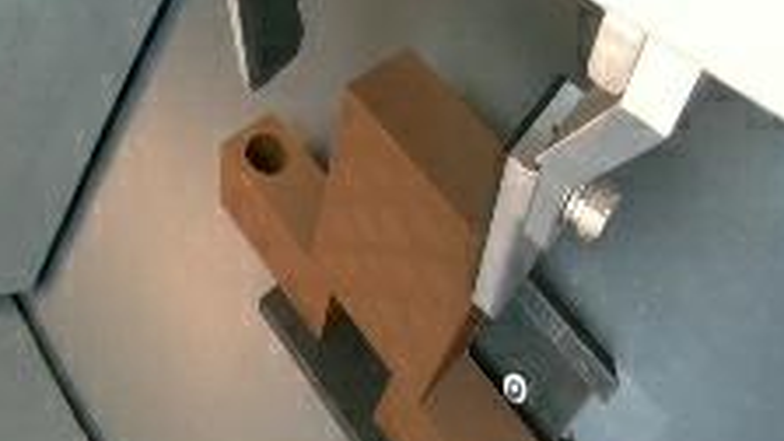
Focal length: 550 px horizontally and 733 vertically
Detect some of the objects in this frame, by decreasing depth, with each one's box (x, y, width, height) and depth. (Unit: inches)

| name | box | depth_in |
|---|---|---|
| brown block with holes | [220, 116, 123, 220] | 9.2 |
| brown block with holes | [315, 52, 189, 344] | 6.2 |

